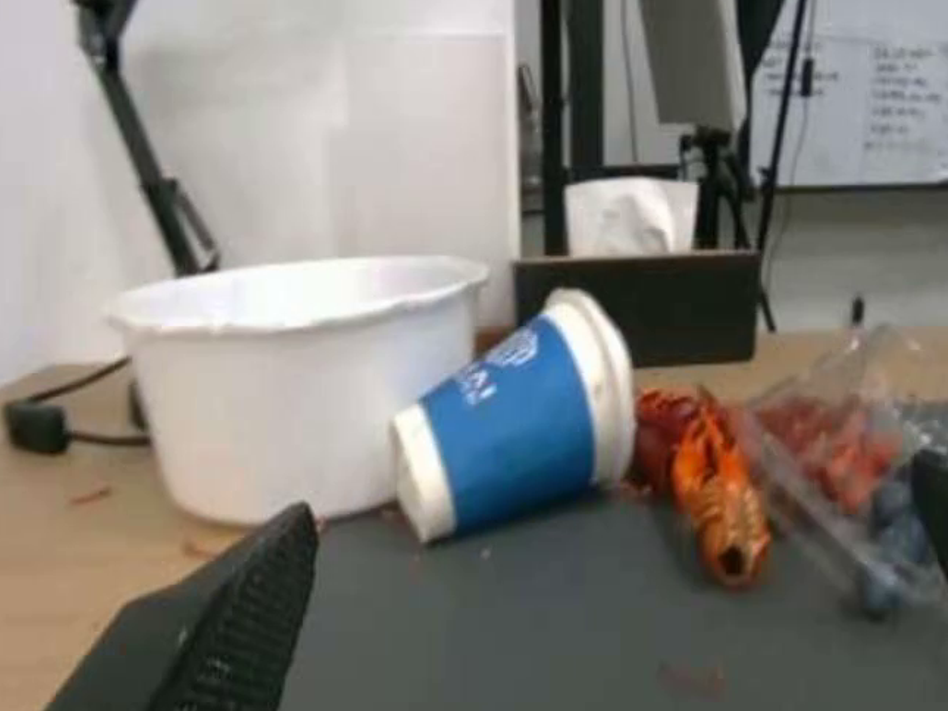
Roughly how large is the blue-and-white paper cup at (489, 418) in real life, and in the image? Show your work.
Actual size ≈ 12.9 cm
Edges: (394, 451), (631, 371)
Apparent size = √((631 − 394)² + (451 − 371)²) = 250 px
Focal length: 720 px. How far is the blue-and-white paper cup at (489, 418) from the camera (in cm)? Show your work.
Distance = focal length × actual size / apparent size = 720 × 12.9 / 250 = 37.2 cm
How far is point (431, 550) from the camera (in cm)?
37.0
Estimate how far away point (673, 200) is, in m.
0.70
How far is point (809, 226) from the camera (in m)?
2.80
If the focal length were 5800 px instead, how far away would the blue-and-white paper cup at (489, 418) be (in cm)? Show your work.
Distance = focal length × actual size / apparent size = 5800 × 12.9 / 250 = 299.3 cm
